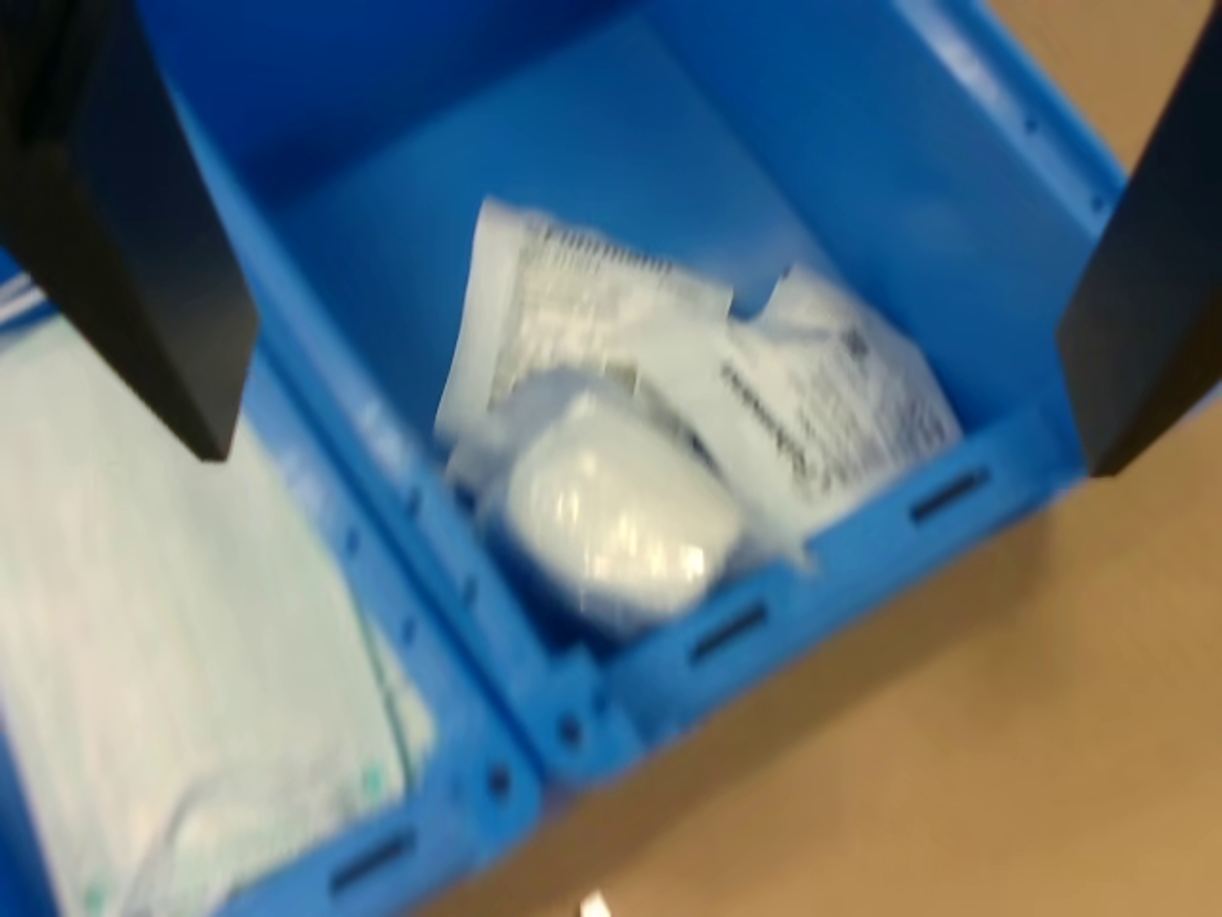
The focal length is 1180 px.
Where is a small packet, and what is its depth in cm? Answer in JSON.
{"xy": [596, 501], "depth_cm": 25.1}
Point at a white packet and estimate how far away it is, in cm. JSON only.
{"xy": [812, 405], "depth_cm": 28.3}
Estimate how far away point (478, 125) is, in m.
0.36
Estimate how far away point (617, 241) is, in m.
0.35
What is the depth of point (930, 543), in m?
0.26
